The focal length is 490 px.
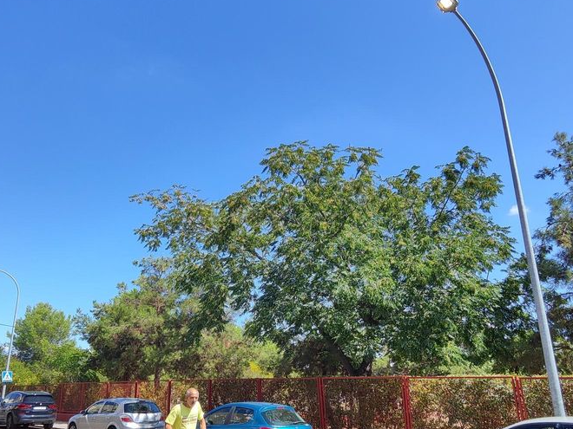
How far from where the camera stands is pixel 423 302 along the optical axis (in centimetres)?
1606

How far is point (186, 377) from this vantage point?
98.6ft

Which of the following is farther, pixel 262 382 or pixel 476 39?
pixel 262 382

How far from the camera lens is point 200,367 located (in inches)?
1176

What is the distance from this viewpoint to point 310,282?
1586 centimetres

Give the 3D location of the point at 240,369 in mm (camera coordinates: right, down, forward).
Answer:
(-3125, 10269, 31412)

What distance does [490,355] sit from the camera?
58.6 feet

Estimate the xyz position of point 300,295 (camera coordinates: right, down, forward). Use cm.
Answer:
(41, 259, 1545)

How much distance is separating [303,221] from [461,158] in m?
7.56

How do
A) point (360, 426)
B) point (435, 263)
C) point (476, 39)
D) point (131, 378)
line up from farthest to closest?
point (131, 378) → point (435, 263) → point (360, 426) → point (476, 39)

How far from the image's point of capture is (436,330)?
51.5 feet

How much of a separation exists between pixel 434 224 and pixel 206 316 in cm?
936

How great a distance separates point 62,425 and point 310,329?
1551 centimetres

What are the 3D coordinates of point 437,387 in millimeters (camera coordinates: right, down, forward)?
(3800, 4420, 12477)

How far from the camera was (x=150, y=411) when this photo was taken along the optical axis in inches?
621

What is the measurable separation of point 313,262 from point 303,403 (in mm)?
4548

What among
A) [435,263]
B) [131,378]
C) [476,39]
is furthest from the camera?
[131,378]

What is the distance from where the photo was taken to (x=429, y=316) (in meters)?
15.6

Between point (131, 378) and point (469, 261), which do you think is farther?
point (131, 378)

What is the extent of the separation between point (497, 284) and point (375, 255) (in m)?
4.98

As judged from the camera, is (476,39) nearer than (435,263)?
Yes

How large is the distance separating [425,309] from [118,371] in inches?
999

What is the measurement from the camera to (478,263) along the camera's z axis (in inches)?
708
